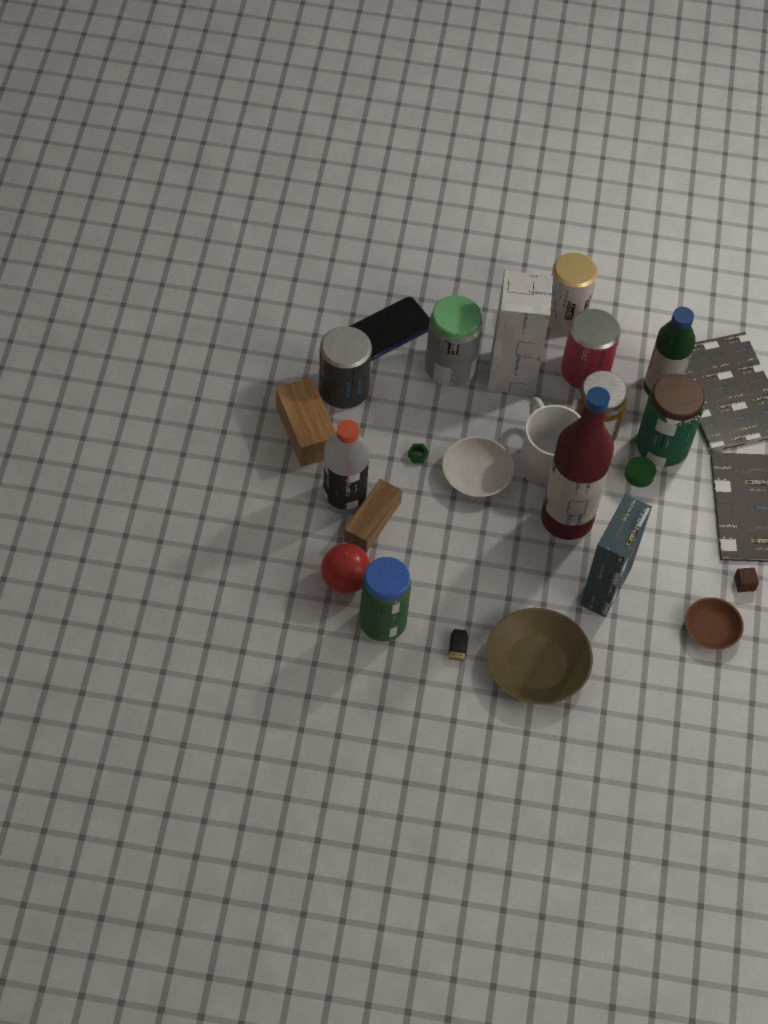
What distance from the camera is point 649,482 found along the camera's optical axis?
2.595m

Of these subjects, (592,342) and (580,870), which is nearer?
(580,870)

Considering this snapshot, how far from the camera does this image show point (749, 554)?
253.9 cm

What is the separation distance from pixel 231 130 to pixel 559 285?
64.1cm

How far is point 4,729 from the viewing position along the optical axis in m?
2.361

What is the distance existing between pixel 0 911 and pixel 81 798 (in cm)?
17.4

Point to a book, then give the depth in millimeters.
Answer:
(730, 391), 2681 millimeters

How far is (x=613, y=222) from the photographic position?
9.369 ft

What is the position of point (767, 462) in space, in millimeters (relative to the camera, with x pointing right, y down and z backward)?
(557, -72, -2621)

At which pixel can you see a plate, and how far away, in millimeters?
(539, 656), 2447 millimeters

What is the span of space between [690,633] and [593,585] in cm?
15.2

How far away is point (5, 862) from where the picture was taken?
7.440ft

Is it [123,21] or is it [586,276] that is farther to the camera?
[123,21]

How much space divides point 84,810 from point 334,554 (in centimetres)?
47.5

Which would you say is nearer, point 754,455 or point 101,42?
point 754,455

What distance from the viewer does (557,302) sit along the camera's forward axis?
8.784ft

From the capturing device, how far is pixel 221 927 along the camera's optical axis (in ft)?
7.339

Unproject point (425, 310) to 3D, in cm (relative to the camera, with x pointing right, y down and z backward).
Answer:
(6.3, -30.7, -274.8)

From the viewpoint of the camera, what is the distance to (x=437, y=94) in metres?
2.981
